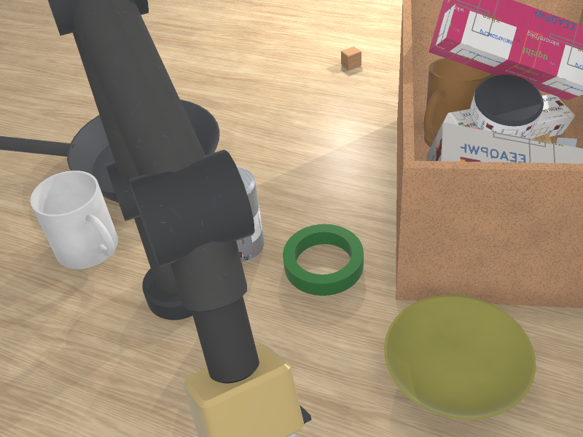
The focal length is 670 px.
Q: Estimate how far from the lens the mug at (78, 226) is.
(A) 58.3 inches (B) 34.7 inches
A: B
Q: Give me the range from the camera to the spot at (407, 385).
(A) 11.4 inches (B) 29.4 inches (C) 18.3 inches (D) 7.1 inches
A: B
Q: The spot at (391, 373) is it farther from camera than the block at (350, 58)?
(A) Yes (B) No
A: B
